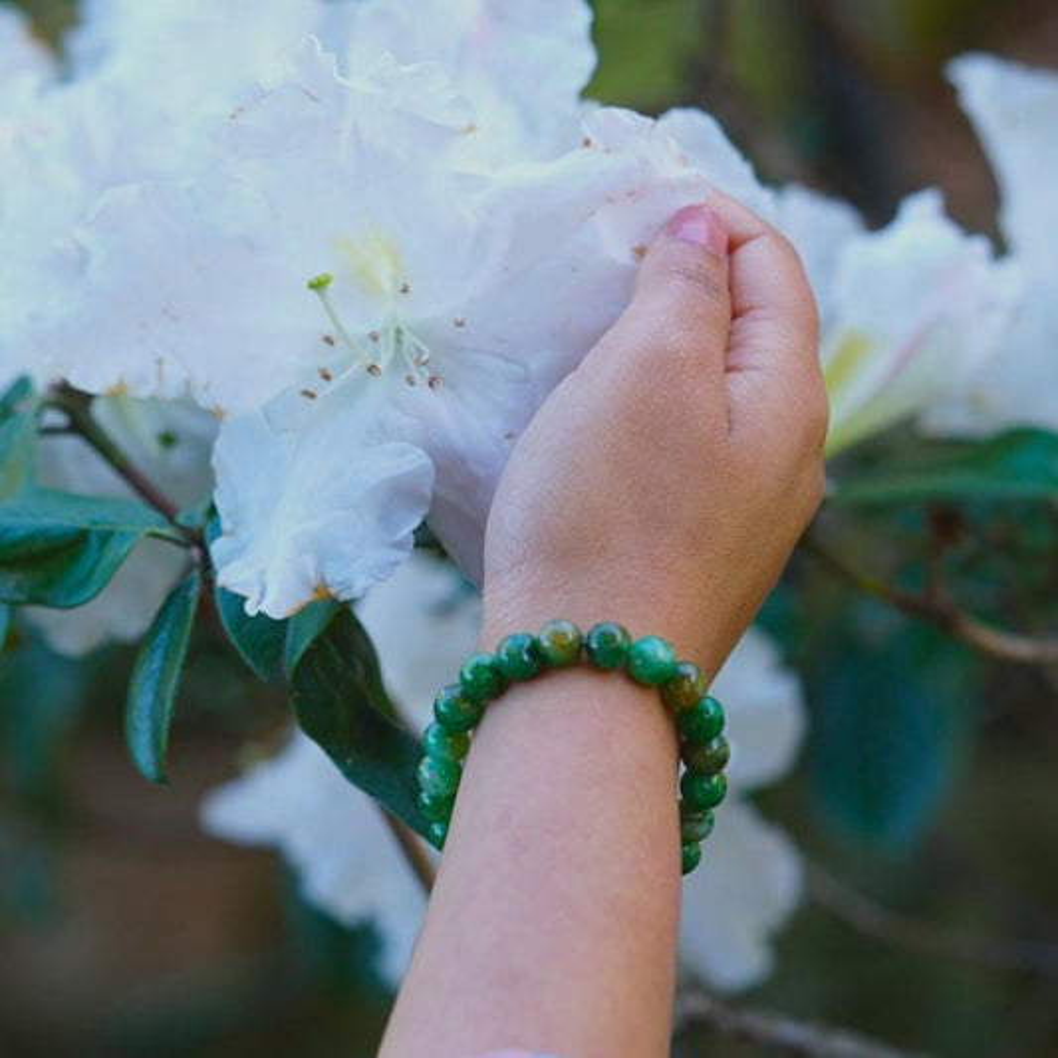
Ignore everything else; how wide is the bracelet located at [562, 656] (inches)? about 2.8 inches
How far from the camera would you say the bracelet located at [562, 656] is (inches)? about 25.3 inches
